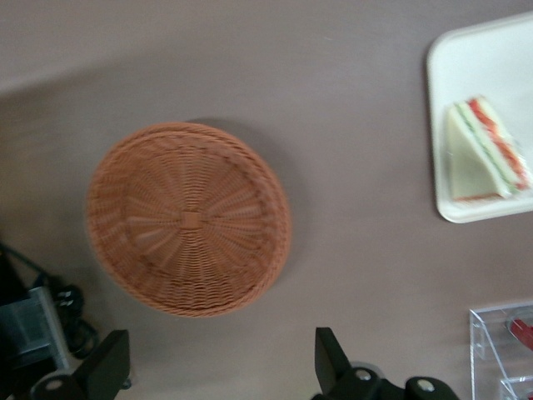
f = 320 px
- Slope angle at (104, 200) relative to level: 60°
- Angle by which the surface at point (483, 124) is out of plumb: 43°
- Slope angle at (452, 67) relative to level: 1°
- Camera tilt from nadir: 16°
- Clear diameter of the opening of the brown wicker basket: 0.274 meters
